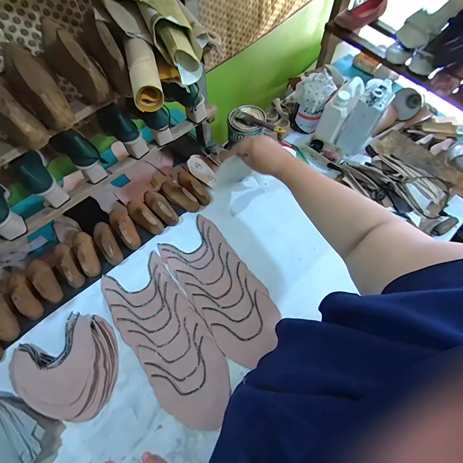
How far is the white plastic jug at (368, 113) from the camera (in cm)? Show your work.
Endpoints: (387, 79), (343, 152)
Actual size ≈ 25.1 cm
Size in pixels = sqrt((387 - 343)^2 + (152 - 79)^2) = 85 px
Focal length ≈ 260 px
Distance = focal length * actual size / size in pixels = 260 * 25.1 / 85 = 76.8 cm
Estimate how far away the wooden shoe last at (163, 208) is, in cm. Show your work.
Endpoints: (145, 192), (177, 223)
Actual size ≈ 12.7 cm
Size in pixels = sqrt((177 - 145)^2 + (223 - 192)^2) = 45 px
Distance = focal length * actual size / size in pixels = 260 * 12.7 / 45 = 73.4 cm
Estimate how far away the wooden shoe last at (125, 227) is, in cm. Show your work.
Endpoints: (112, 209), (138, 248)
Actual size ≈ 12.9 cm
Size in pixels = sqrt((138 - 112)^2 + (248 - 209)^2) = 47 px
Distance = focal length * actual size / size in pixels = 260 * 12.9 / 47 = 71.4 cm
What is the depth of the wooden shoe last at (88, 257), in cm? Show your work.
Endpoints: (77, 231), (95, 276)
Actual size ≈ 12.8 cm
Size in pixels = sqrt((95 - 77)^2 + (276 - 231)^2) = 48 px
Distance = focal length * actual size / size in pixels = 260 * 12.8 / 48 = 69.3 cm
